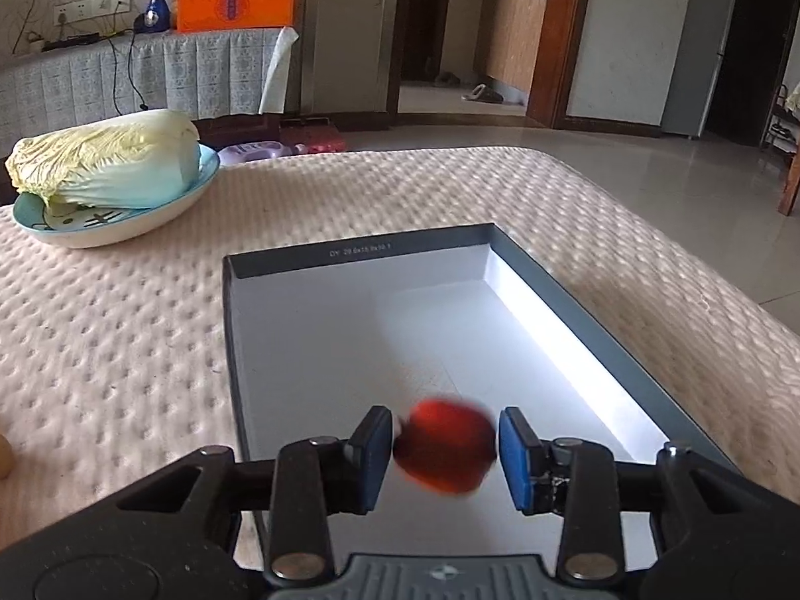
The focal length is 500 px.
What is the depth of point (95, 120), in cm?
126.8
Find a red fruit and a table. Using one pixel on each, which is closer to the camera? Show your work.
Red fruit: at (443, 446), depth ~ 12.7 cm
Table: at (83, 339), depth ~ 24.1 cm
Comparison: 12.7 < 24.1
Closer to the camera: red fruit
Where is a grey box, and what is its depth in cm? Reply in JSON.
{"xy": [587, 344], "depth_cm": 24.5}
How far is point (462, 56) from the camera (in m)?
3.276
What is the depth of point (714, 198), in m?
2.150
